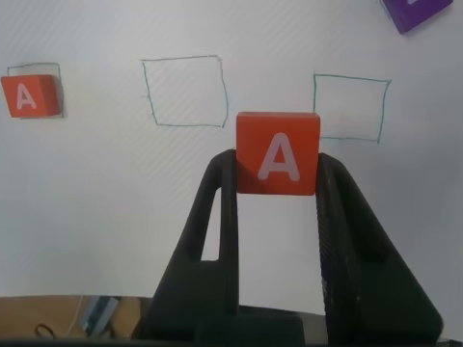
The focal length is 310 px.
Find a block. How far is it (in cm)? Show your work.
Pixel: (278, 155)
Endpoints: (236, 153), (317, 153)
Size in the image = 317 - 236 = 81 px
Actual size ≈ 3.0 cm
Distance = focal length * actual size / size in the image = 310 * 3.0 / 81 = 11.5 cm
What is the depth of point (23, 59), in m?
0.233
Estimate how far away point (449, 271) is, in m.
0.256
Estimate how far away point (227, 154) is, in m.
0.120
